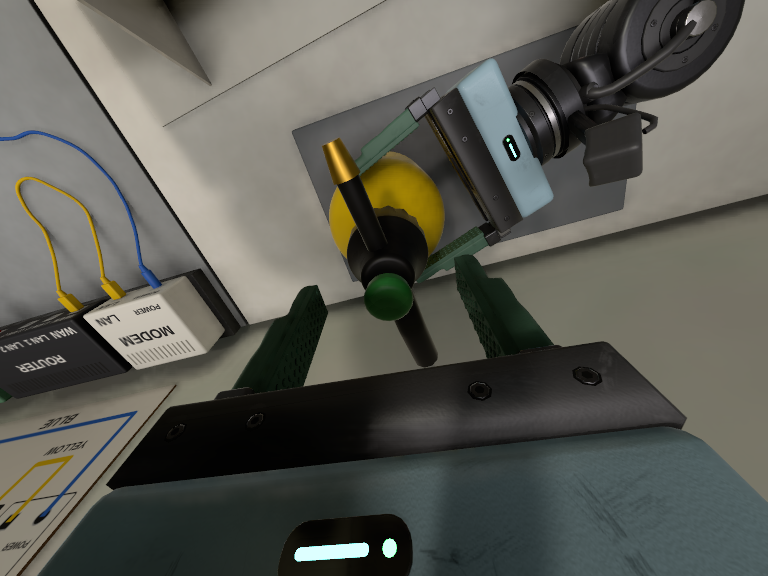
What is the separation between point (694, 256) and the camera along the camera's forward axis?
1.091 feet

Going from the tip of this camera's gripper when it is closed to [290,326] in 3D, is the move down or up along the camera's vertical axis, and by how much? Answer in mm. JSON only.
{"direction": "down", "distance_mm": 18}

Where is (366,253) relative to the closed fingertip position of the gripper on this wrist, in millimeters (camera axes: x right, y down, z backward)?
(-13, -20, -14)

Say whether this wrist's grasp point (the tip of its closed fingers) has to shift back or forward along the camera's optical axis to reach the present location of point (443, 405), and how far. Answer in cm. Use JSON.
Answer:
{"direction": "back", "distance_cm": 9.7}

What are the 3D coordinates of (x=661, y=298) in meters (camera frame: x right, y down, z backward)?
(0.298, 0.011, -0.293)

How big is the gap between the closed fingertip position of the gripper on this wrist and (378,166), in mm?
130

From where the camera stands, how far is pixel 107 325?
1.272 feet

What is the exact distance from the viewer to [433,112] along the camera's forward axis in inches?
7.39

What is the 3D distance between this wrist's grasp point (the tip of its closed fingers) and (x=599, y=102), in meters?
0.18

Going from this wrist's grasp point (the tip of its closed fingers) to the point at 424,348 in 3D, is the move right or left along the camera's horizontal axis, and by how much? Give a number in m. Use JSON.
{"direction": "right", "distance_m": 0.027}

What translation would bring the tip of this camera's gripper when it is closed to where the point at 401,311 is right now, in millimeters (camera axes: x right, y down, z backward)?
(7, 13, 11)

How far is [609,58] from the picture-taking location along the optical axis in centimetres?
17.0

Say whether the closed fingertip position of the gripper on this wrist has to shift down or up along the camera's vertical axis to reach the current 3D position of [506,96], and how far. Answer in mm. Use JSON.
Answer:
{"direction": "up", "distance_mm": 127}

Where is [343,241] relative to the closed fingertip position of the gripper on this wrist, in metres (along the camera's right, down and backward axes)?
(-0.040, -0.042, -0.101)

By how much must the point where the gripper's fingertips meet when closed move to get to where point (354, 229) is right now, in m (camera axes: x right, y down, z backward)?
(-0.023, -0.040, -0.039)

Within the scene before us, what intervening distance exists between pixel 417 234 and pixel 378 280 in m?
0.06

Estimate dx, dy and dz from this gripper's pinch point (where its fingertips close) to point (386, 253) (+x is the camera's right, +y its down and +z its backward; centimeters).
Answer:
(0.0, -1.9, -0.4)

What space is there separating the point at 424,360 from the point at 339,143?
15.4 centimetres

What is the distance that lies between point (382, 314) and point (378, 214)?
0.08 meters

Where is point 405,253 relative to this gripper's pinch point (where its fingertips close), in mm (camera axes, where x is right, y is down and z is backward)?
(11, -20, -10)
